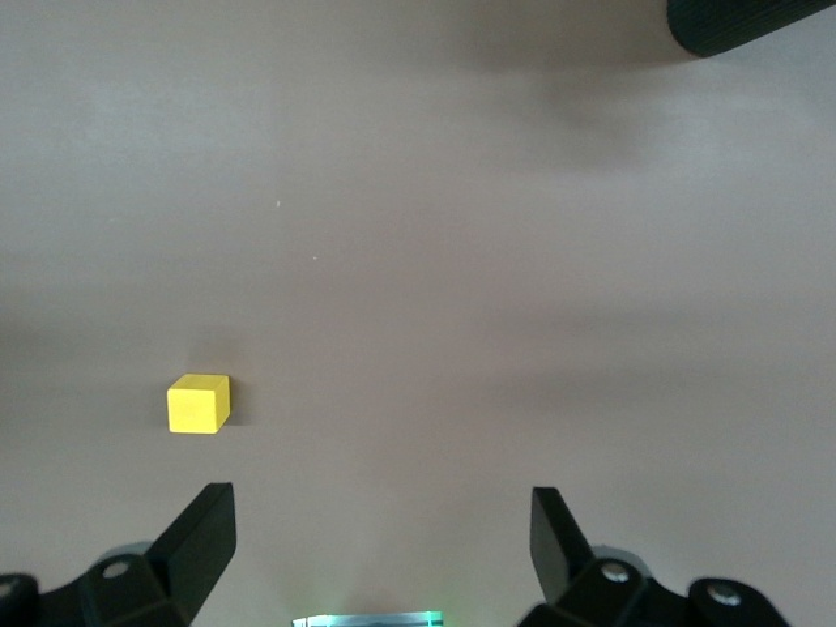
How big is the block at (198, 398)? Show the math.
Real size ≈ 6.4 cm
Opposite edges: (198, 374), (198, 433)
Size in pixels = 433 - 374 = 59 px
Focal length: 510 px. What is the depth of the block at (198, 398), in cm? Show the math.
Distance from the camera = focal length * real size / size in pixels = 510 * 6.4 / 59 = 55.3 cm
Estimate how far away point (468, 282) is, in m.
0.561
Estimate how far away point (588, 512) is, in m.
0.637
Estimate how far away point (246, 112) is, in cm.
50.8
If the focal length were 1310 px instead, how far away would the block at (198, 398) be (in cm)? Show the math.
Distance from the camera = focal length * real size / size in pixels = 1310 * 6.4 / 59 = 142.1 cm
